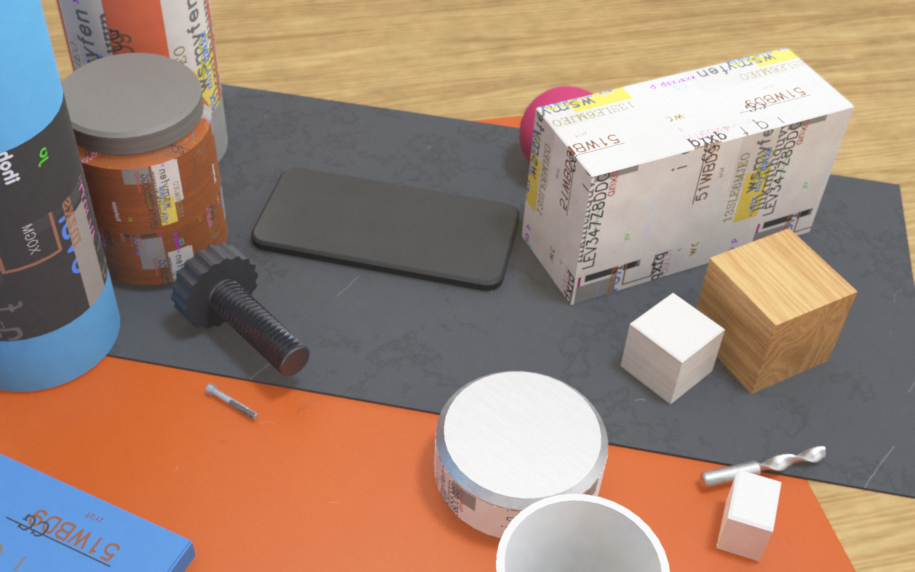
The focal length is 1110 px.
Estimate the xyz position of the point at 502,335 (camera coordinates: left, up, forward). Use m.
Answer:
(-0.026, -0.028, 0.636)

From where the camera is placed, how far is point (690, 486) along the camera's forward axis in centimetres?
57.0

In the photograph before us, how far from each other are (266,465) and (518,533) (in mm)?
171

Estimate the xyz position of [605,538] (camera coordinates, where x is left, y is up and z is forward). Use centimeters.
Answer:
(-6.2, -10.5, 46.3)

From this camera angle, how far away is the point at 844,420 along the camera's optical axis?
602mm

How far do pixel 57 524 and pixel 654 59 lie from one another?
65.57 inches

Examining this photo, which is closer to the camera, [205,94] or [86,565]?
[86,565]

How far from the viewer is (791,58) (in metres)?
0.672

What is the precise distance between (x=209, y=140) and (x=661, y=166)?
24.9 centimetres

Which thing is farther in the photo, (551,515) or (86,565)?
(86,565)

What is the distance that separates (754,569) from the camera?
0.537 metres

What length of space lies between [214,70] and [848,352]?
0.419 m

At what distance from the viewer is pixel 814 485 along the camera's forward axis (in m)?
1.362

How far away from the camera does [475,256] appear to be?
0.669 meters

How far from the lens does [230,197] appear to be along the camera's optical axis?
710mm

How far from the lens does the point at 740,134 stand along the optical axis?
616mm

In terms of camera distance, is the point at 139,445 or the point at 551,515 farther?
the point at 139,445

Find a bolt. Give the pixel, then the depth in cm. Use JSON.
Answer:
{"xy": [230, 401], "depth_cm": 59.1}
